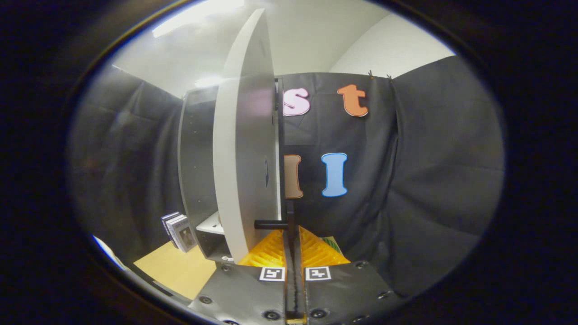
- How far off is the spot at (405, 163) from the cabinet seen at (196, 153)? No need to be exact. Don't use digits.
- Forty-two inches.
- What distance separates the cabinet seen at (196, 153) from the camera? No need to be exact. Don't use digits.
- Twenty-one inches.
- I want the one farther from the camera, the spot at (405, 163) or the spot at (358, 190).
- The spot at (358, 190).
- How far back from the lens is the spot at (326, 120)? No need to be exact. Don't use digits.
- Thirty-three inches.
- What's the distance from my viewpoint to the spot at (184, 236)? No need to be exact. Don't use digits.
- Twenty-four inches.
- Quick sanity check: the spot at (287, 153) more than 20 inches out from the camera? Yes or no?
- Yes.
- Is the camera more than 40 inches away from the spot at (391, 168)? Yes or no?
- No.
